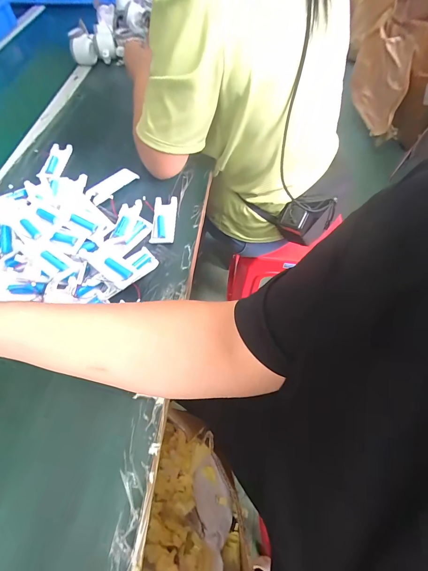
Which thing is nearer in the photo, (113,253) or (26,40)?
(113,253)

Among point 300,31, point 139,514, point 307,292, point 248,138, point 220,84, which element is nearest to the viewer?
point 307,292

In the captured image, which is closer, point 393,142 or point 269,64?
point 269,64

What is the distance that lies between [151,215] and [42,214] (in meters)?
0.17

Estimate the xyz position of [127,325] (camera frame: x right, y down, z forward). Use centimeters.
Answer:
(-9.8, 4.6, 33.1)

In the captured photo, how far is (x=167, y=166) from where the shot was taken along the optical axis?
20.37 inches

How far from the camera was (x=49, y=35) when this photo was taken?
121.1 centimetres

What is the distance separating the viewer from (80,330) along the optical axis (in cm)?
32.1

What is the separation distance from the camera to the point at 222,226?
0.73 metres

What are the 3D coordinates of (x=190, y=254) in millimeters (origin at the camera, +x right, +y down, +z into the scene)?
(-38, -50, 473)

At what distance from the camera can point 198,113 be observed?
1.460ft

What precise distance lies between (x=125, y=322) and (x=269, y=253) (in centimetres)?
55.7

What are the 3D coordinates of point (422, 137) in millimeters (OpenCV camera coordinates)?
(934, -661, 1302)

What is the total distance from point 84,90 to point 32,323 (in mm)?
753

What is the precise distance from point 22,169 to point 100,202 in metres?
0.20

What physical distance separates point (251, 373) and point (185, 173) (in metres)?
0.42

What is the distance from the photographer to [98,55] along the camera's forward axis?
0.84m

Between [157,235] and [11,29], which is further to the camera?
[11,29]

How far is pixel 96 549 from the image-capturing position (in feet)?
0.99

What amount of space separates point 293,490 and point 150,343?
9.60 inches

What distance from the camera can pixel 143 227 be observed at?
503 mm

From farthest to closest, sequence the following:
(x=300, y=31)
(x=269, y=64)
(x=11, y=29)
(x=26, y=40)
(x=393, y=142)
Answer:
(x=393, y=142)
(x=26, y=40)
(x=11, y=29)
(x=269, y=64)
(x=300, y=31)

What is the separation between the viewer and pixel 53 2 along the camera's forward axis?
1.09 m
